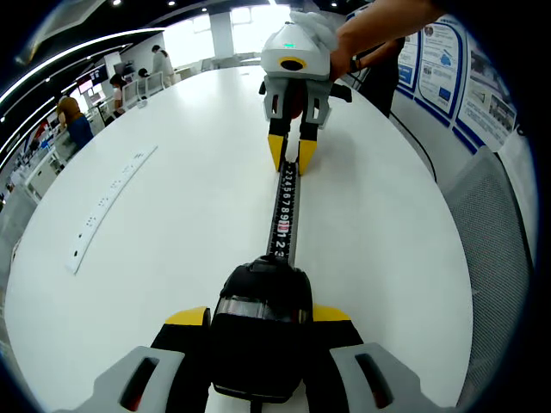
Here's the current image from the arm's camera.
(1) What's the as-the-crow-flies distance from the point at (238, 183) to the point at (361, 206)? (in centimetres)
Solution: 15.8 centimeters
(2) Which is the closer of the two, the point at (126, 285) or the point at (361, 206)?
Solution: the point at (126, 285)
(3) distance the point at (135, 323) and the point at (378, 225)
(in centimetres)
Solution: 28.6 centimeters
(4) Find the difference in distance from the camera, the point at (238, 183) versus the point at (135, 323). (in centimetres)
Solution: 10.7 centimeters
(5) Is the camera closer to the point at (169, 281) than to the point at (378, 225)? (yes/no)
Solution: yes
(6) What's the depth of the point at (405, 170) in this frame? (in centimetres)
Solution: 25.2 centimeters
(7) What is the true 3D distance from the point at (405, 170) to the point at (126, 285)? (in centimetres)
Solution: 44.9 centimeters
